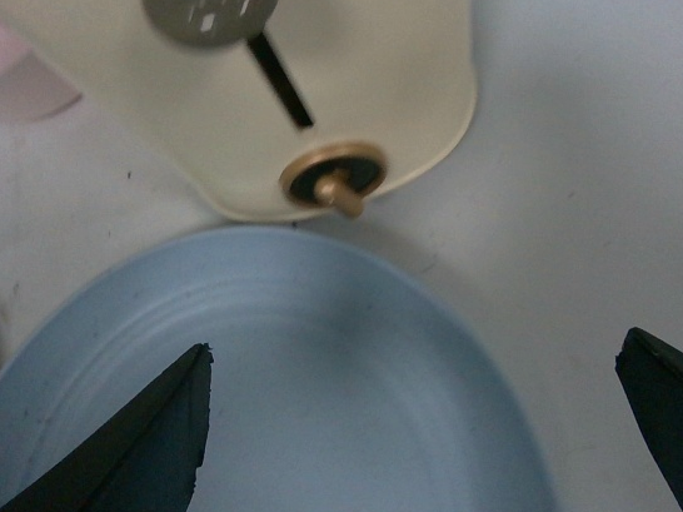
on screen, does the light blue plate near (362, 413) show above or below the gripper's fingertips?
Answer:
below
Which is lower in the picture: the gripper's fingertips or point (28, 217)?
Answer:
the gripper's fingertips
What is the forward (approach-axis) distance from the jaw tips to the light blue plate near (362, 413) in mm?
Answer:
51 mm
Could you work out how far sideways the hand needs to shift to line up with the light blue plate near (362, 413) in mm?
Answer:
left: 5 mm
